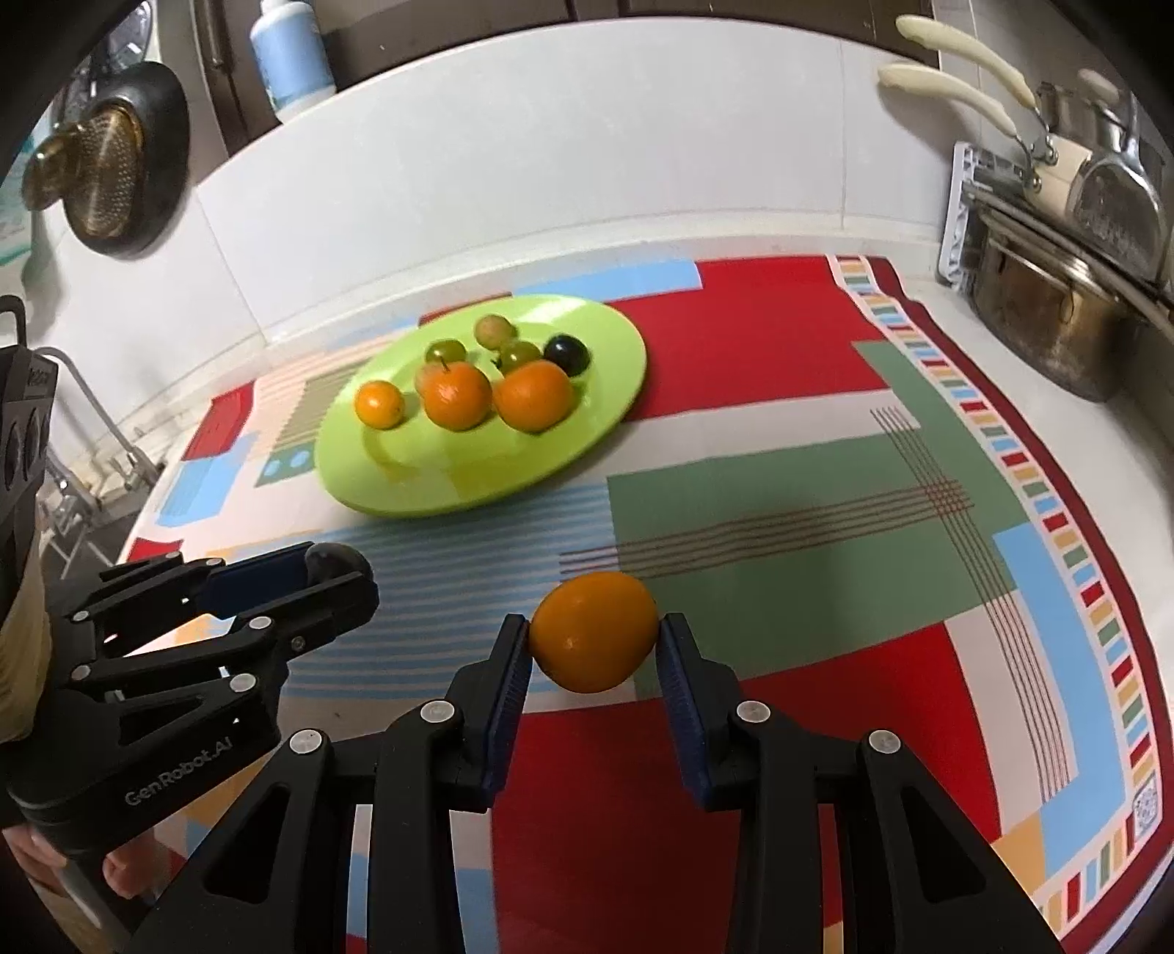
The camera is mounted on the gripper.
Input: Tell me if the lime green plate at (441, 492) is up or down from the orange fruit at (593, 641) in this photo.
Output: up
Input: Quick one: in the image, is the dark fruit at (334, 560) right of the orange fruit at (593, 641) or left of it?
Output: left
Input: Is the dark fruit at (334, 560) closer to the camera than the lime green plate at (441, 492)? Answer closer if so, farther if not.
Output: closer
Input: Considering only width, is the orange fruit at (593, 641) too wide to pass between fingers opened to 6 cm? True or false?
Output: false
